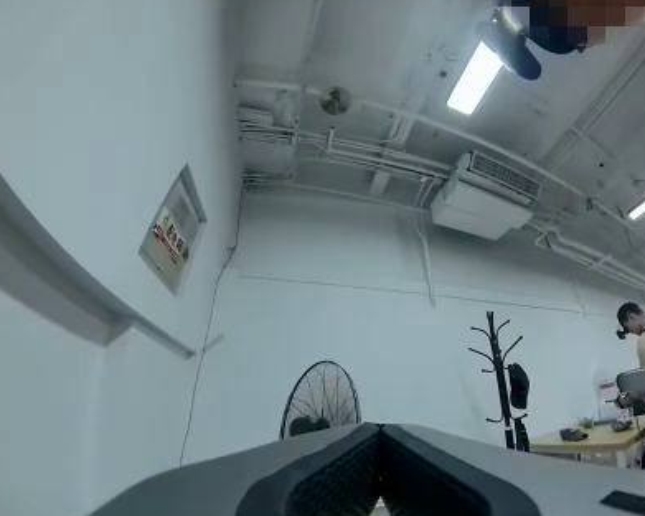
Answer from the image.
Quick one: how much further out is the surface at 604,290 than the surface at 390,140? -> 0.35 m
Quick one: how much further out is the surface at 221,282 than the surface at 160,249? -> 0.73 m
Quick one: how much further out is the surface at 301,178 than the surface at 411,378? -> 0.83 m
